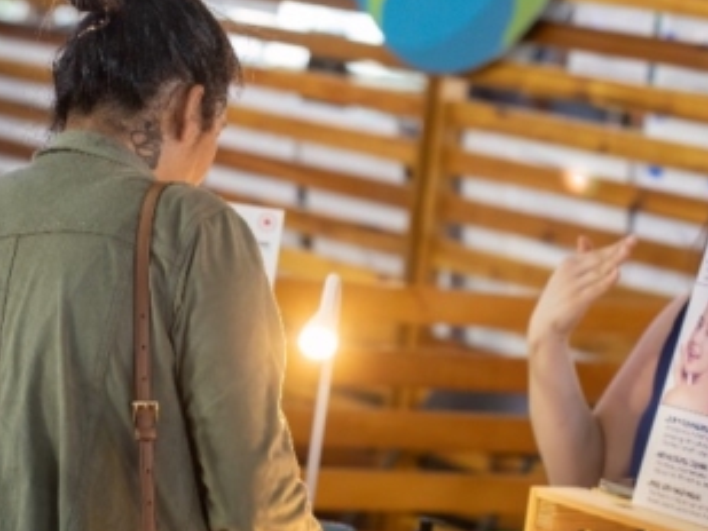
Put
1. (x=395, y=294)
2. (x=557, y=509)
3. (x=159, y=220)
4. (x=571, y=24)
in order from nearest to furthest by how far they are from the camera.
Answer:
(x=159, y=220), (x=557, y=509), (x=395, y=294), (x=571, y=24)

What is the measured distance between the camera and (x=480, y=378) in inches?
223

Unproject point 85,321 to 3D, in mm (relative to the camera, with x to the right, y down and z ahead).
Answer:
(-265, 56, 2215)

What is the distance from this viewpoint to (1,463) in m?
2.24

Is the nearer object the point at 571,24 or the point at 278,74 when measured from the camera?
the point at 571,24

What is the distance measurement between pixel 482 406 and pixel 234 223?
14.8ft

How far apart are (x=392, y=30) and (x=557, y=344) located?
3690 millimetres

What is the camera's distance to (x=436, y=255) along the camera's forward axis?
23.2 feet

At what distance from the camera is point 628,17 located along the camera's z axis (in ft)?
25.5

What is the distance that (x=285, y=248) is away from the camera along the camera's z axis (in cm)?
788

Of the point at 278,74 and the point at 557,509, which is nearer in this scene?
the point at 557,509

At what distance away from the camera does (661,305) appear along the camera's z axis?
6.22m

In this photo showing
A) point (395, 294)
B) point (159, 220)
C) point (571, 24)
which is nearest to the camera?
point (159, 220)

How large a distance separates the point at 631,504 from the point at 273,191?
5.24 meters

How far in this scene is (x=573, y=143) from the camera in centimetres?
653

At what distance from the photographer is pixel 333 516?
5754 millimetres

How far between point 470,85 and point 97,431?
491 cm

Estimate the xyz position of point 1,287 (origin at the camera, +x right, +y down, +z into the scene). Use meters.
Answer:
(-0.36, 0.02, 2.27)

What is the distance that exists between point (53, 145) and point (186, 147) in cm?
14

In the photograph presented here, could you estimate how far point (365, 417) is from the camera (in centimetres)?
547

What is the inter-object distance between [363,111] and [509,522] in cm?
242

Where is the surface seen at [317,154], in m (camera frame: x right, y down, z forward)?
(-0.13, -0.41, 8.25)

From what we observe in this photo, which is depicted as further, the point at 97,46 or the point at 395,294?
the point at 395,294
